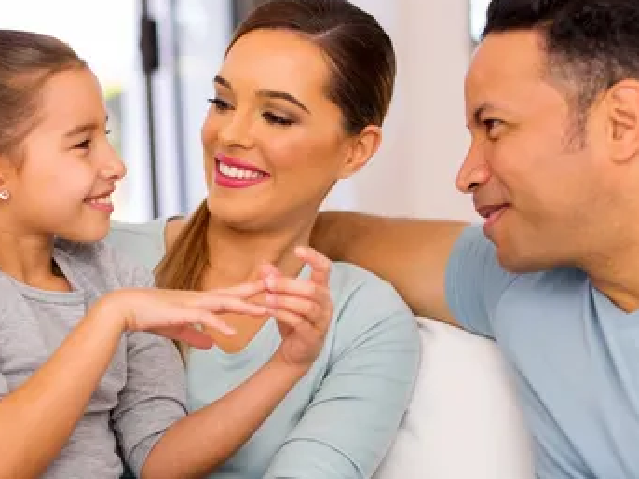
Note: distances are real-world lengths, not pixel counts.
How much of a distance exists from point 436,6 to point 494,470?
3673 millimetres

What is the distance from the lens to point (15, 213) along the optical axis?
61.8 inches

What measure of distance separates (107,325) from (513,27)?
1.90 ft

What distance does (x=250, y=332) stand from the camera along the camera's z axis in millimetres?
1782

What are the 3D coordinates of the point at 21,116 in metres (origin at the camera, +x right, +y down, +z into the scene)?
(-0.32, -0.13, 1.54)

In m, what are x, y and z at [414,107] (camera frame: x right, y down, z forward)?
(0.35, -0.49, 5.29)

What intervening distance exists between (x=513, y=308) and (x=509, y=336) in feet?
0.11

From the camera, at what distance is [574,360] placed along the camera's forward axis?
1604 millimetres

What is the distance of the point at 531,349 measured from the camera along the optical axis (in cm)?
166

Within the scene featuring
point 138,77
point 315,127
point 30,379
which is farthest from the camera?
point 138,77

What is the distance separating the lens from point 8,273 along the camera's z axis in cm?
158

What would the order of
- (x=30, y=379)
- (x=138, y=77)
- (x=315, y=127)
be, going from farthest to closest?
(x=138, y=77), (x=315, y=127), (x=30, y=379)

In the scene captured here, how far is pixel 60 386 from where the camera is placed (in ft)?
4.44

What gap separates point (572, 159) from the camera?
154 cm

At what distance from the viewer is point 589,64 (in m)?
1.54

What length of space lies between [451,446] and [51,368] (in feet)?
1.96

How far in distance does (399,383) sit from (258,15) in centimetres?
51

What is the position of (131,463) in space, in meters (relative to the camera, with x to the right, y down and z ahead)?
(-0.22, 0.26, 1.65)

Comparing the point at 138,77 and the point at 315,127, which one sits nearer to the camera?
the point at 315,127

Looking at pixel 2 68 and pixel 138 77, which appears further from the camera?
pixel 138 77

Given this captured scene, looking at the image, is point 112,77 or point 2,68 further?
point 112,77

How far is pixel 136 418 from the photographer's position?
1656 mm

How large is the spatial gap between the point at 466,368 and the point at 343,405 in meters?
0.20
